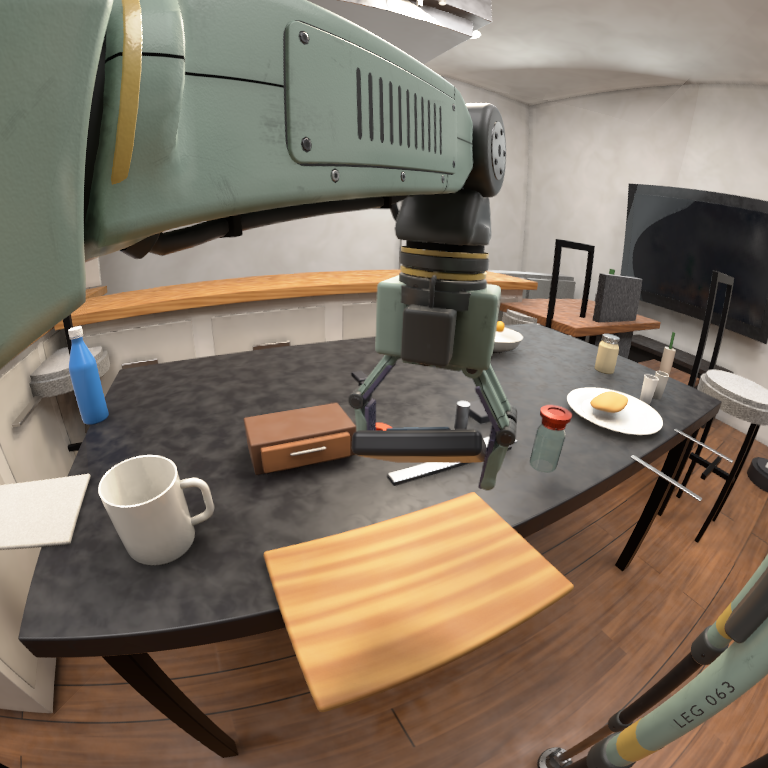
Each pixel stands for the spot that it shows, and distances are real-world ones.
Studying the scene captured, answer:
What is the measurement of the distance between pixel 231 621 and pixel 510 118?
16.628 ft

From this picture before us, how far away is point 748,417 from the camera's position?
3.394 feet

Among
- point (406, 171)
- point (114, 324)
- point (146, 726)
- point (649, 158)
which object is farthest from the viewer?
point (649, 158)

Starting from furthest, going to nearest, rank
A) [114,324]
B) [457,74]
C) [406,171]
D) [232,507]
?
[457,74] → [114,324] → [232,507] → [406,171]

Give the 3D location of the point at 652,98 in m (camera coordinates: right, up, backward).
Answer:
(2.563, 2.726, -2.266)

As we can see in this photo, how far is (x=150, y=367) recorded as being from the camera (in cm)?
102.8

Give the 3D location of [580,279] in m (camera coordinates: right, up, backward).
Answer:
(2.162, 1.150, -3.716)

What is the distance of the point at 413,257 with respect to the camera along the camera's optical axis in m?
0.24

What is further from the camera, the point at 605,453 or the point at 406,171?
the point at 605,453

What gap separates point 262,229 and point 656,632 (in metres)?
3.77

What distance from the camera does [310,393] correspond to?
89.7 cm

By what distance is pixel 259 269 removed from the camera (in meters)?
3.23

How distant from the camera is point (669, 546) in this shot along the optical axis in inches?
51.45

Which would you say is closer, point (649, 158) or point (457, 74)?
point (649, 158)

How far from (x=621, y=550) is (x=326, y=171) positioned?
1.81 meters

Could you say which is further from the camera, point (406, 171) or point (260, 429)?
point (260, 429)

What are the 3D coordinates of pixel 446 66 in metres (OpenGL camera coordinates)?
(0.630, 3.198, -2.879)

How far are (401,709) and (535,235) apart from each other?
185.17 inches

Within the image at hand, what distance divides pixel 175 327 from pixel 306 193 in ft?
5.54

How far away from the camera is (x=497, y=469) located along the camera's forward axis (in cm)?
28.6

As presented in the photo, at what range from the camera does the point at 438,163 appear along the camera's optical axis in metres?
0.15

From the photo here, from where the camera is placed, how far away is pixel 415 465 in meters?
0.64

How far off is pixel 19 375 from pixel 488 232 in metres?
1.59
